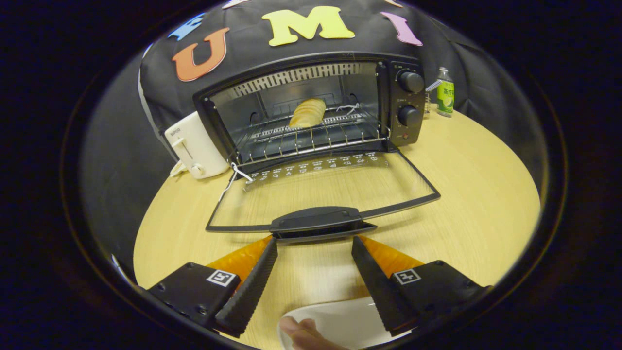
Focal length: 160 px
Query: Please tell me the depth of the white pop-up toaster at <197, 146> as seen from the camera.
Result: 22.9 centimeters.
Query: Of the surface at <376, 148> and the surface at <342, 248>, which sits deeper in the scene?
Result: The surface at <376, 148>.
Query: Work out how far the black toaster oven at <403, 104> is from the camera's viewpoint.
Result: 17.5 centimeters.
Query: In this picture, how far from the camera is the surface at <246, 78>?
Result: 13.8 centimeters.
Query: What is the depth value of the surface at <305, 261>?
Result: 14.3 centimeters.
